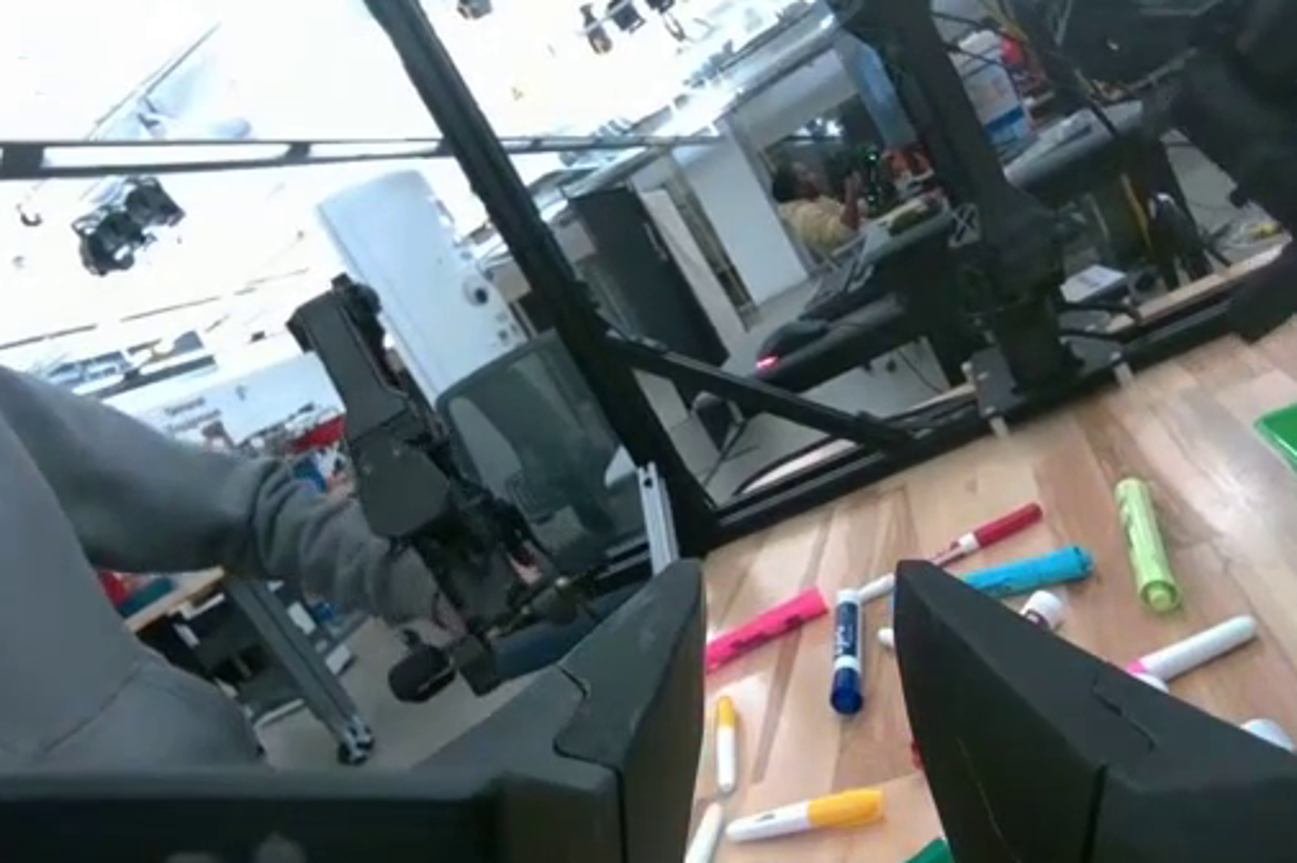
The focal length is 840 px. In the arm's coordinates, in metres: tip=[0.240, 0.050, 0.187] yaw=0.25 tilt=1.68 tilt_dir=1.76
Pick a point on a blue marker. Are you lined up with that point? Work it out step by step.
Blue marker: at (1061, 566)
Where the gripper would land, going straight down: below the picture
Offset right in the picture ≈ 0.105 m
Offset up in the picture ≈ 0.330 m
Picture right, in the arm's axes = (cos(yaw), sin(yaw)) = (cos(0.25), sin(0.25)) = (0.969, 0.247)
Picture up, in the arm's axes = (-sin(yaw), cos(yaw)) = (-0.247, 0.969)
Move = offset right × picture right + offset up × picture up = 0.105 × (0.969, 0.247) + 0.330 × (-0.247, 0.969) = (0.020, 0.346) m
Target = tip + move = (0.240, 0.050) + (0.020, 0.346) = (0.260, 0.396) m
Length of the move = √(0.020² + 0.346²) = 0.347 m
Lined up (within 0.02 m)? 0.347 ≥ 0.02, so no
